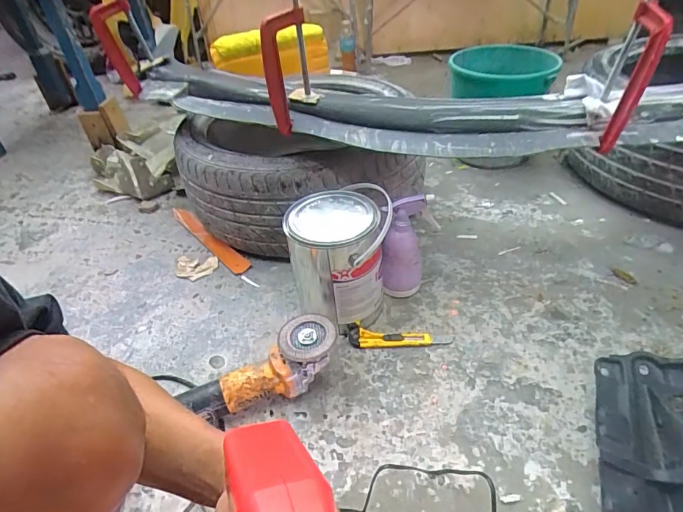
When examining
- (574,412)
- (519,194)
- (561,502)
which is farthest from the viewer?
(519,194)

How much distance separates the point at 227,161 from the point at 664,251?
0.93 m

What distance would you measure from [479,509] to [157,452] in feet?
1.38

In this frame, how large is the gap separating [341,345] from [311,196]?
0.27 metres

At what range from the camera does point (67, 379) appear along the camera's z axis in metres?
0.23

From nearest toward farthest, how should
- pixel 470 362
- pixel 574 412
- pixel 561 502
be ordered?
1. pixel 561 502
2. pixel 574 412
3. pixel 470 362

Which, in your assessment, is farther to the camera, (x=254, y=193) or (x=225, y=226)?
(x=225, y=226)

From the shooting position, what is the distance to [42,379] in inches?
8.61

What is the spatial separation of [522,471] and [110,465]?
0.54m

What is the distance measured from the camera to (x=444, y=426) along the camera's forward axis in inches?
25.42

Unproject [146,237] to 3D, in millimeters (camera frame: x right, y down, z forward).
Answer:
(-491, -47, 1088)

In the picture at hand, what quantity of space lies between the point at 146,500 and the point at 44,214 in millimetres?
926

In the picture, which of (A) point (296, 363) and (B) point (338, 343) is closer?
(A) point (296, 363)

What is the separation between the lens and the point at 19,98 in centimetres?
213.0

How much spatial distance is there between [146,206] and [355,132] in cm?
70.1

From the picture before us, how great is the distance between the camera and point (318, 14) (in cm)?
183.4

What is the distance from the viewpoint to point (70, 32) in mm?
1186

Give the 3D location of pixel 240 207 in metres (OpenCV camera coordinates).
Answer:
(-0.205, -0.098, 0.878)

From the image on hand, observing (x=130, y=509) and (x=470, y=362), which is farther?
(x=470, y=362)

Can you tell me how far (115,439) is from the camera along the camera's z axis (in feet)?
0.78

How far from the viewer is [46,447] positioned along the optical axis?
0.21m

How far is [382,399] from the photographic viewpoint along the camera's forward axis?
0.69 m

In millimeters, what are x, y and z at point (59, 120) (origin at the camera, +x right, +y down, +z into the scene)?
(-1151, -555, 1770)
